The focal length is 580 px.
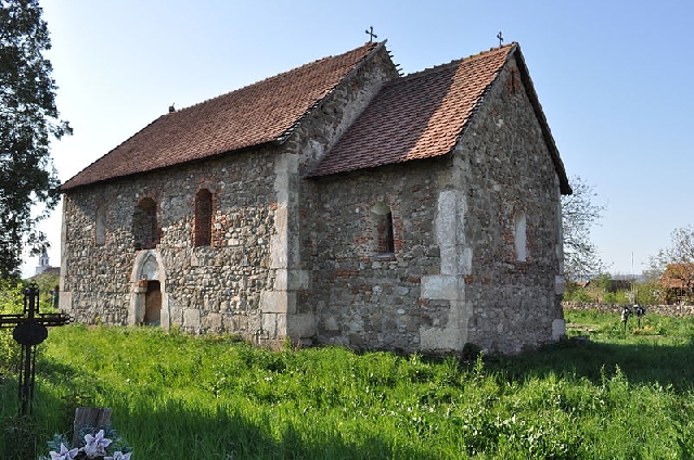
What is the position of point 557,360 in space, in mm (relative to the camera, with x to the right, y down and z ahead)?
(4152, 2572, 11359)

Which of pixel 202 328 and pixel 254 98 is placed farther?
pixel 254 98

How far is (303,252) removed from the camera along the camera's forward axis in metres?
12.7

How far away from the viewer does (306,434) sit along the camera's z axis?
6.13 meters

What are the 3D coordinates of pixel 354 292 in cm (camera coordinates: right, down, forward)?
(15, 131, 1212)

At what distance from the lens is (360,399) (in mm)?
8289

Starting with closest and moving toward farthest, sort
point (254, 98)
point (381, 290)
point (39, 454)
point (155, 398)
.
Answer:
point (39, 454)
point (155, 398)
point (381, 290)
point (254, 98)

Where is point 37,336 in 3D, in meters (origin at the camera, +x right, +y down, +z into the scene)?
(-3.30, 1.14, 6.15)

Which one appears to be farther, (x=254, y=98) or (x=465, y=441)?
(x=254, y=98)

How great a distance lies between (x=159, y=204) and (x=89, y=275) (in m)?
4.45

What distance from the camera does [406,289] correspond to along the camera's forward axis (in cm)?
1130

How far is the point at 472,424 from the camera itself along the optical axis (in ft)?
21.1

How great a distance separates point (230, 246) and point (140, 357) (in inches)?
129

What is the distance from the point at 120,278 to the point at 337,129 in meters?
7.98

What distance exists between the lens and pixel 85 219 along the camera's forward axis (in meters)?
18.3

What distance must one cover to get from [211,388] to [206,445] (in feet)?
10.8

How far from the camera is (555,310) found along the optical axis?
1413 centimetres

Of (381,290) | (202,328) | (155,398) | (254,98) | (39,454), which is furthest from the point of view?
(254,98)

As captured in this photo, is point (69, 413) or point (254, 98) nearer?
point (69, 413)

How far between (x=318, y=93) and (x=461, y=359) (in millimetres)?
7060

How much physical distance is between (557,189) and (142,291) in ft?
37.9

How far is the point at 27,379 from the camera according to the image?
623 cm

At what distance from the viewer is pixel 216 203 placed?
1401 centimetres
